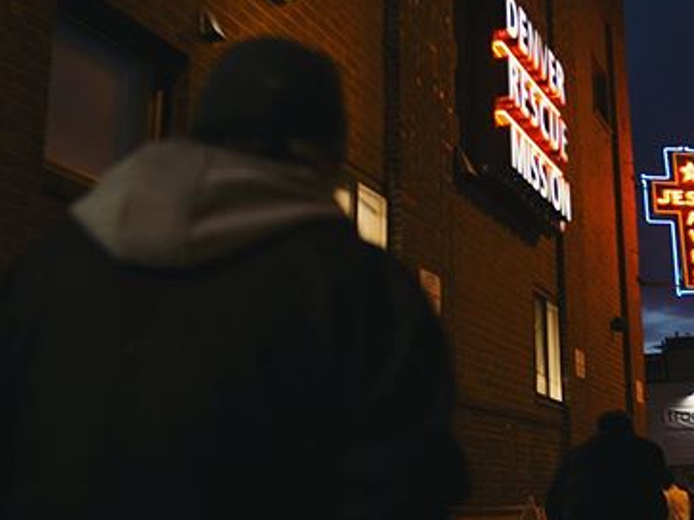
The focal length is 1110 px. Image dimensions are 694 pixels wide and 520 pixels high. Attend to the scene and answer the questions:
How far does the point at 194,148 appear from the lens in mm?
2032

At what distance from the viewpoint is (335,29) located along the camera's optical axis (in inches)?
406

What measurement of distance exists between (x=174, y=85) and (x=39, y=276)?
622 centimetres

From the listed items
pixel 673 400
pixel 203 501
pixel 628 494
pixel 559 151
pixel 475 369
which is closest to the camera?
pixel 203 501

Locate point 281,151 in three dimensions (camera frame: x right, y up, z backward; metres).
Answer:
(-0.12, 0.20, -2.05)

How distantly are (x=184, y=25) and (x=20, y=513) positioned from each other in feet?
21.5

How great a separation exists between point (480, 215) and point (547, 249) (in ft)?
8.40

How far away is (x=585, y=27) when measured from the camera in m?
18.5

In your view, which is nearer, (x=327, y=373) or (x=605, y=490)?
(x=327, y=373)

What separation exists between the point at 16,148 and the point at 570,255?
10.9 metres

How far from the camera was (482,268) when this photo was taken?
41.7 feet

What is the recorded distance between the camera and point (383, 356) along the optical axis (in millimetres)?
1869

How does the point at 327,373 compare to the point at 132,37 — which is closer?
the point at 327,373

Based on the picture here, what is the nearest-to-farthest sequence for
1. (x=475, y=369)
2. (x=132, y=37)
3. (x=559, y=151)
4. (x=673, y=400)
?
(x=132, y=37), (x=475, y=369), (x=559, y=151), (x=673, y=400)

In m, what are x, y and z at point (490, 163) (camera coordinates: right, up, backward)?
(1.63, 1.10, -12.58)

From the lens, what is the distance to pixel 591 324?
16.7 metres

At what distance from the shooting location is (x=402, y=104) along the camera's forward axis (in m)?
11.2

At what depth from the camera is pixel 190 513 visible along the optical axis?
177 cm

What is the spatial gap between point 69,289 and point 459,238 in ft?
34.2

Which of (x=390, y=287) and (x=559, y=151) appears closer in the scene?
(x=390, y=287)

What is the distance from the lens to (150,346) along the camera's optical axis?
1.86m

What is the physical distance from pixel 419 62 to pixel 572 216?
547 cm

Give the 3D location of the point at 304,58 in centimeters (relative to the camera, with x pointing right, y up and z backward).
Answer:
(-8, 38, -208)
